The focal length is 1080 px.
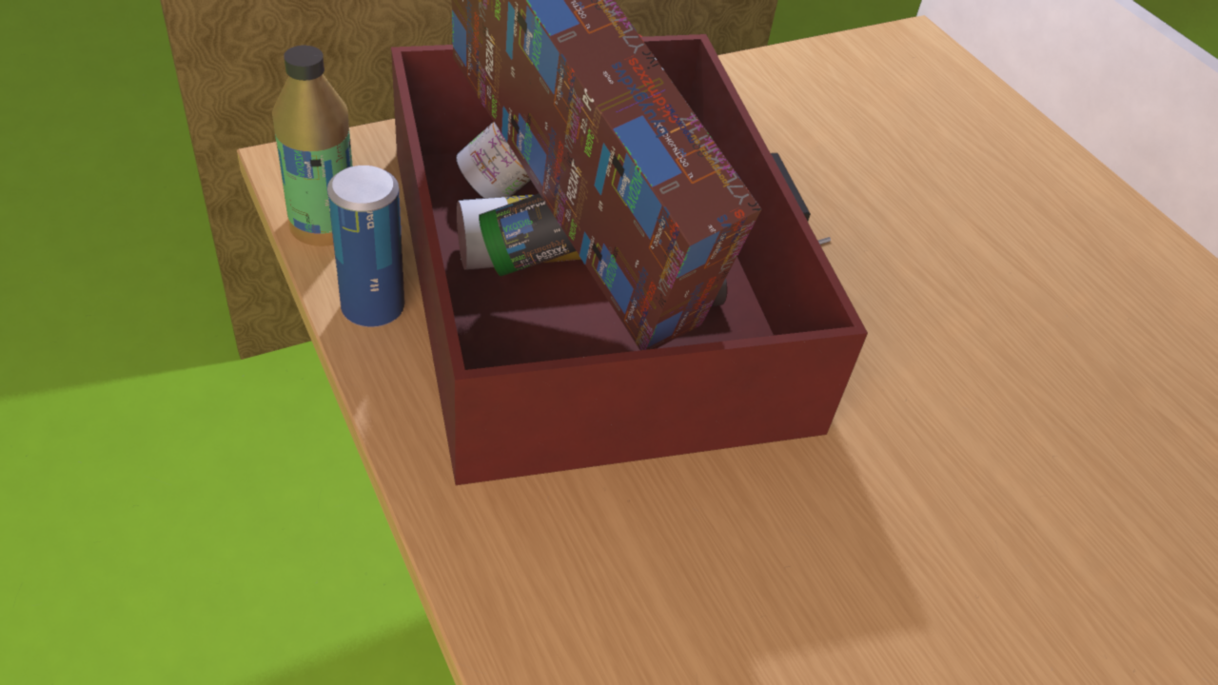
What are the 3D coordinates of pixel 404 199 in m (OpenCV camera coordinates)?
(-0.191, -0.134, 1.008)

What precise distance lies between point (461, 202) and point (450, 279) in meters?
0.07

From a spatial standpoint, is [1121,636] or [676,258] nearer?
[676,258]

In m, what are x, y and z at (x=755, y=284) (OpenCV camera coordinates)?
(0.131, -0.052, 0.964)

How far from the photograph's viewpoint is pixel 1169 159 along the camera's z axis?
3.595 feet

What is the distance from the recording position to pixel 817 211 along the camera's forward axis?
106.3 centimetres

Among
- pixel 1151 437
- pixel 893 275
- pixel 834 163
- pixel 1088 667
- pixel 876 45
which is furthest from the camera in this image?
pixel 876 45

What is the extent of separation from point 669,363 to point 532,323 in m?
0.20

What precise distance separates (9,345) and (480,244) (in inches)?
42.78

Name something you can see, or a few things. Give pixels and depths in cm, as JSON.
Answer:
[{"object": "box", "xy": [610, 154], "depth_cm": 68.0}]

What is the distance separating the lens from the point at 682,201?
647 mm

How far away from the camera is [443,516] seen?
0.78 metres

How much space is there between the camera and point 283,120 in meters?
0.87

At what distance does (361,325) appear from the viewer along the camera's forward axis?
891 mm

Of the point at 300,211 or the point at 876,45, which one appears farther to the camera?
the point at 876,45

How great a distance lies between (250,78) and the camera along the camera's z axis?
52.75 inches

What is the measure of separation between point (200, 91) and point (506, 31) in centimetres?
72.7

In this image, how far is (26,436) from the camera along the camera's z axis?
5.025 ft
